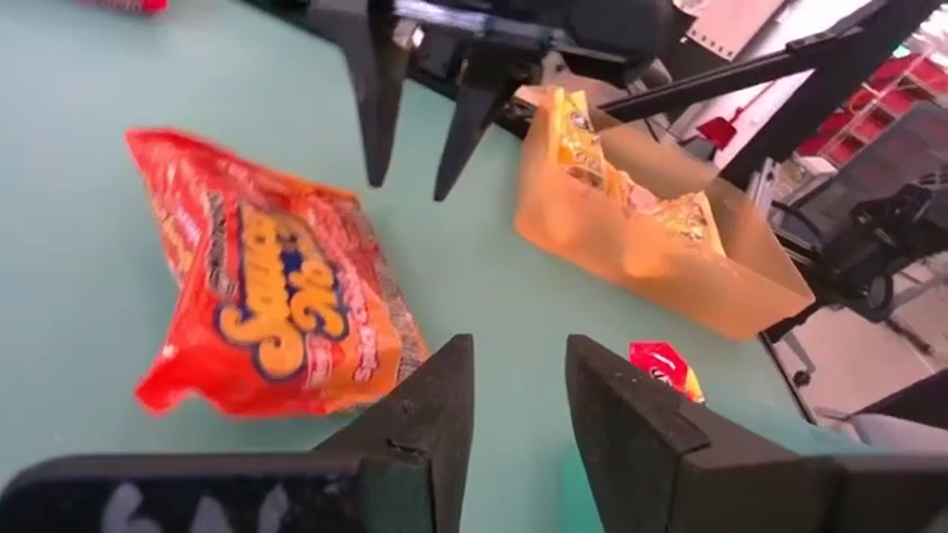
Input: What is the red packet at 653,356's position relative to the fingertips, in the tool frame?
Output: right 0.064m, then down 0.047m, then forward 0.082m
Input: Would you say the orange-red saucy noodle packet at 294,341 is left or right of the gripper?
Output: left
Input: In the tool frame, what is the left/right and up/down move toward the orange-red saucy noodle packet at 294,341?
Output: left 0.076m, then down 0.027m
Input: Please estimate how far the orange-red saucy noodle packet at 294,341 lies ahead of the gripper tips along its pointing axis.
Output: about 0.056m
